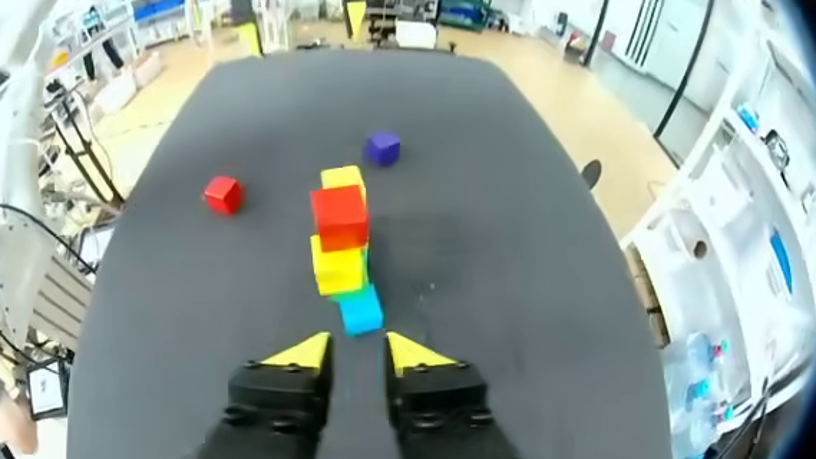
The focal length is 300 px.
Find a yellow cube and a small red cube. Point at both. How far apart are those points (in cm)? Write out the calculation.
Yellow cube: pixel (339, 271), depth ≈ 18.7 cm
Small red cube: pixel (224, 192), depth ≈ 30.0 cm
Gap in the image plane ≈ 15.1 cm
Depth gap = 30.0 - 18.7 = 11.3 cm
Straight-line distance = √(gap in the image plane² + depth gap²) = √(15.1² + 11.3²) = 18.9 cm
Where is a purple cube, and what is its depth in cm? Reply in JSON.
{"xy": [383, 147], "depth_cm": 35.0}
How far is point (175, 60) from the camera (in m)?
2.619
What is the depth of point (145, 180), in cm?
35.2
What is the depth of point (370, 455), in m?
0.185
